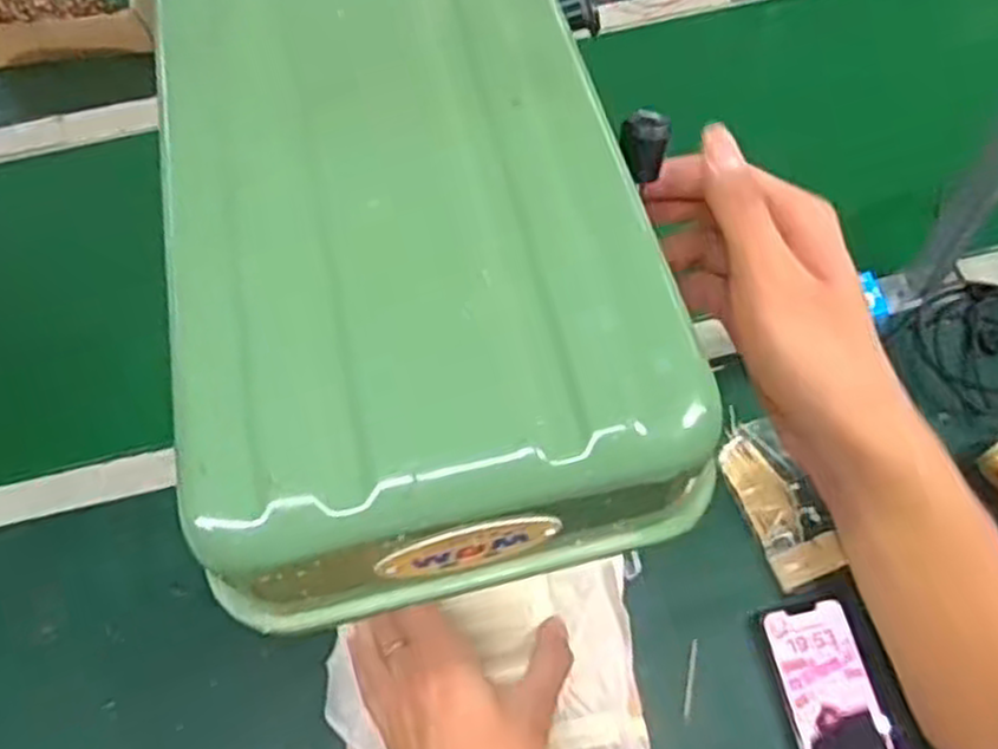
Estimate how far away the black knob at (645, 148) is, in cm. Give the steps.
Endpoints: (655, 111), (638, 185)
Actual size ≈ 3.0 cm
Apparent size = √((655 − 638)² + (185 − 111)²) = 76 px
Focal length ≈ 910 px
Depth = focal length × actual size ÷ apparent size = 910 × 3.0 ÷ 76 = 35.9 cm
